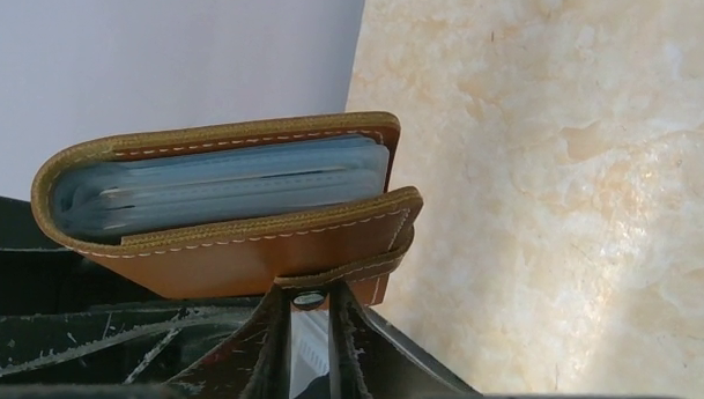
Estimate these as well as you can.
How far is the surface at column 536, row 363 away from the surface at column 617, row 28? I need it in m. 0.267 meters
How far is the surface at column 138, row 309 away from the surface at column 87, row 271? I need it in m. 0.032 meters
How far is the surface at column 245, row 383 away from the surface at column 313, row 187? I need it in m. 0.045 meters
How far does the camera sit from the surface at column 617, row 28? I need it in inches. 14.7 inches
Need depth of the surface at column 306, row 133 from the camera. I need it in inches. 4.1 inches
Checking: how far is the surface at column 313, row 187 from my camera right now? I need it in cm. 10.7 centimeters
